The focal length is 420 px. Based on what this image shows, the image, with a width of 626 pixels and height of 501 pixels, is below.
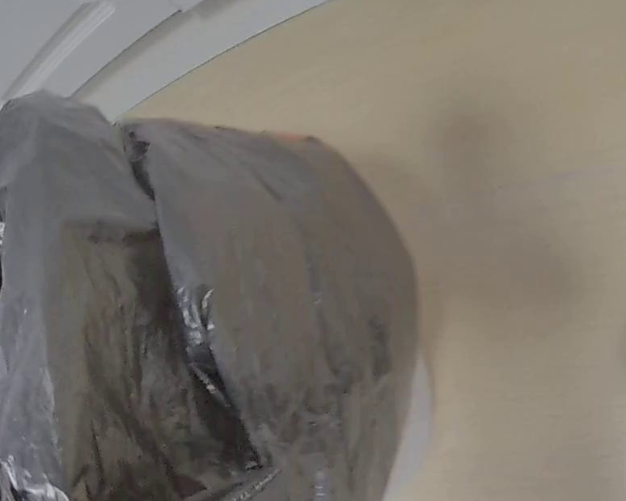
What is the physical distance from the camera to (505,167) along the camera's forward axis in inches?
10.69

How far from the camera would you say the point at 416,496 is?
0.855ft

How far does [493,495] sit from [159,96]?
0.598 m

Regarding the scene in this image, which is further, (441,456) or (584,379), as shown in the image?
(441,456)

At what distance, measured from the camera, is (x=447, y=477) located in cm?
25.0

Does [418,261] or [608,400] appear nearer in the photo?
[608,400]

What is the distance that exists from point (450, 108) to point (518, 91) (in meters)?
0.055

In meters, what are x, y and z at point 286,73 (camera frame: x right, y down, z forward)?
(-0.034, -0.179, 0.429)

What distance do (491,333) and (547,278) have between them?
0.171 ft

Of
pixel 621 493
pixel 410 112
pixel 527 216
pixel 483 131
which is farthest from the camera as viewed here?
pixel 410 112

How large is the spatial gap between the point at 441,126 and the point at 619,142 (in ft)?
0.446

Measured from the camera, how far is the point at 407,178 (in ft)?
1.043

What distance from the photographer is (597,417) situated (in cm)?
20.0

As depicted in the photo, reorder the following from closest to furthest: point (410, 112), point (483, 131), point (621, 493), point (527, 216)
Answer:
1. point (621, 493)
2. point (527, 216)
3. point (483, 131)
4. point (410, 112)

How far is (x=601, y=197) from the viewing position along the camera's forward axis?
0.226 meters

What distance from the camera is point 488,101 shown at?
0.950 ft

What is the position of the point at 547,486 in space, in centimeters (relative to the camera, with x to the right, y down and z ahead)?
(13.5, 15.0, 20.9)

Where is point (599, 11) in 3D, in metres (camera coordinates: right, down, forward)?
(0.206, -0.195, 0.248)

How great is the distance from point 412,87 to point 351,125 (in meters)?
0.062

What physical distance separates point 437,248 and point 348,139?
0.132 meters

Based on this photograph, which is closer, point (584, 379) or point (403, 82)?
point (584, 379)

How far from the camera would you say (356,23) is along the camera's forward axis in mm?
389

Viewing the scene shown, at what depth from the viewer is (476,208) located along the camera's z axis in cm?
27.8
